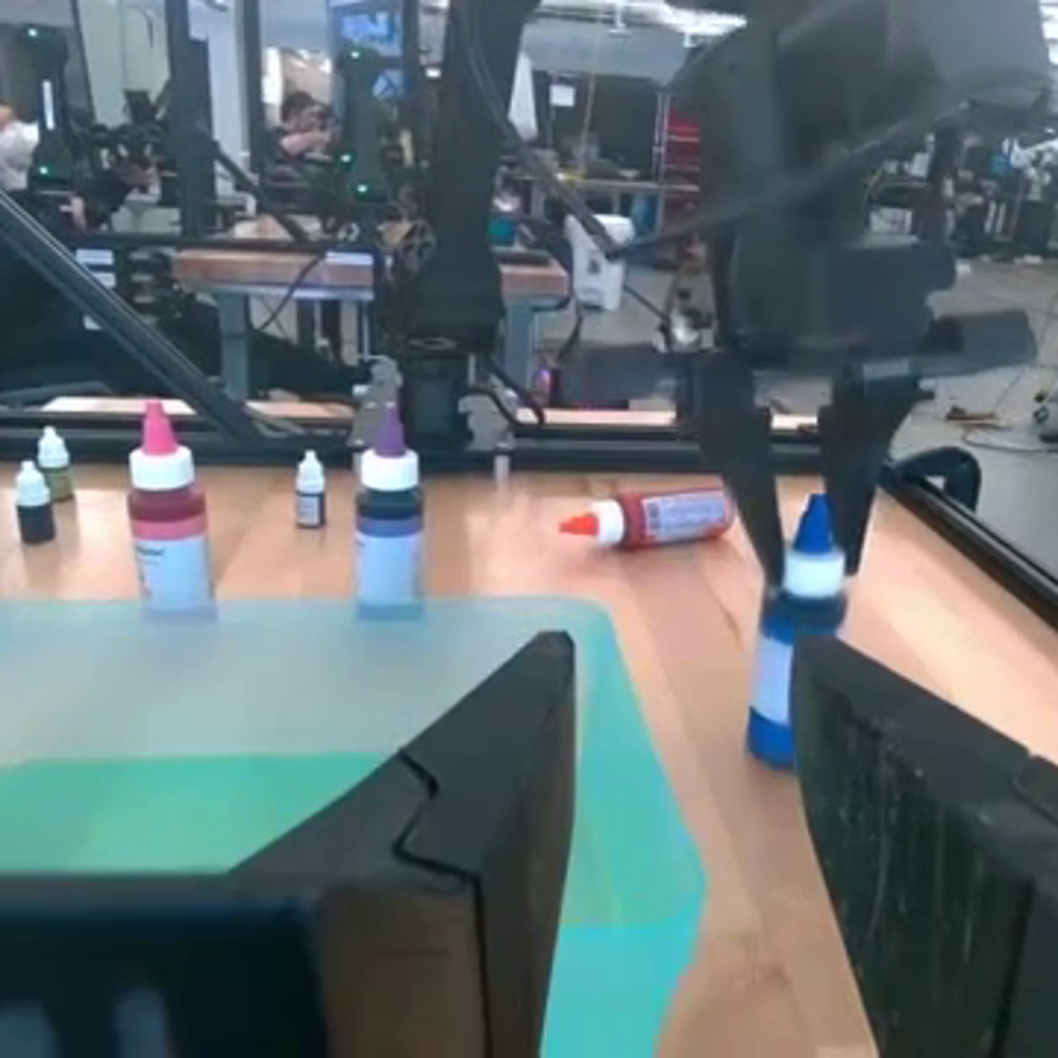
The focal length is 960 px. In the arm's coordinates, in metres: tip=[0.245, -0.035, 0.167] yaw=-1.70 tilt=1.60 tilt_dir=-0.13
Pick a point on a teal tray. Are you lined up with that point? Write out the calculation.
Teal tray: pixel (107, 765)
Going straight down, the gripper lands: below the image
Offset right in the image ≈ -0.197 m
Offset up in the image ≈ 0.231 m
Image right, in the arm's axes = (cos(yaw), sin(yaw)) = (cos(-1.70), sin(-1.70)) = (-0.129, -0.992)
Image up, in the arm's axes = (-sin(yaw), cos(yaw)) = (0.992, -0.129)
Move = offset right * image right + offset up * image up = -0.197 * (-0.129, -0.992) + 0.231 * (0.992, -0.129) = (0.255, 0.166) m
Goal = tip + move = (0.245, -0.035) + (0.255, 0.166) = (0.500, 0.131) m
Distance to move = sqrt(0.255^2 + 0.166^2) = 0.304 m
Lined up (within 0.02 m)? 0.304 >= 0.02, so no
